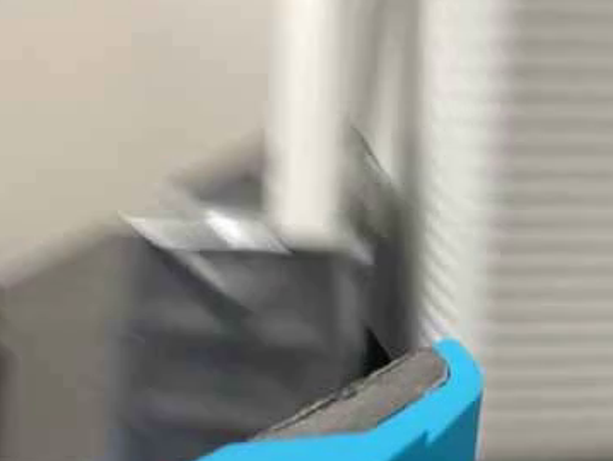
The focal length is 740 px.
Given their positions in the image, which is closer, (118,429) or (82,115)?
(118,429)

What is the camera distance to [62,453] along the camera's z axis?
34.1cm

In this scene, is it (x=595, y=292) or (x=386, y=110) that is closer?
(x=595, y=292)

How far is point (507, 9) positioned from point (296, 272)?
106 millimetres

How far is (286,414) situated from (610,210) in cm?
13.0

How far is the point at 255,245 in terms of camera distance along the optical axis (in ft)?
0.828

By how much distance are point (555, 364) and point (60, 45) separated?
0.733 metres

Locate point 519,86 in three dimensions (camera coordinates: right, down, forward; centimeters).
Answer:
(6.3, -4.2, 21.8)

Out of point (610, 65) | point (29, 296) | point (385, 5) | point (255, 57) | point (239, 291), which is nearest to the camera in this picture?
point (610, 65)

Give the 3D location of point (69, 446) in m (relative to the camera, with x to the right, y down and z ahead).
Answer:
(-0.108, 0.100, 0.347)

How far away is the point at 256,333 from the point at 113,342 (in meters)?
0.052

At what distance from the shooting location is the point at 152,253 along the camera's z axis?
0.847 ft

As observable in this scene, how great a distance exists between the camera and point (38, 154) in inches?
34.03

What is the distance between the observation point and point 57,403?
393 mm

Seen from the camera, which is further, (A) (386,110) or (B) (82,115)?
(B) (82,115)

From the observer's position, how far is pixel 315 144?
24.2 centimetres

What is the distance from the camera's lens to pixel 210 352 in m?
0.263

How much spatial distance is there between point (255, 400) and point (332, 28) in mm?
131

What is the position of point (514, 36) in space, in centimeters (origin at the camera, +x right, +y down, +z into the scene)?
(6.1, -5.6, 21.7)

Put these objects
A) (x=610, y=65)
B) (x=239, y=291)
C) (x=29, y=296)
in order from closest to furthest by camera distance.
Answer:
(x=610, y=65) → (x=239, y=291) → (x=29, y=296)

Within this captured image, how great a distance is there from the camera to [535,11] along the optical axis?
215 mm

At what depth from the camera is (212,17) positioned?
796 mm

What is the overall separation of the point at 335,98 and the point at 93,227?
674 millimetres
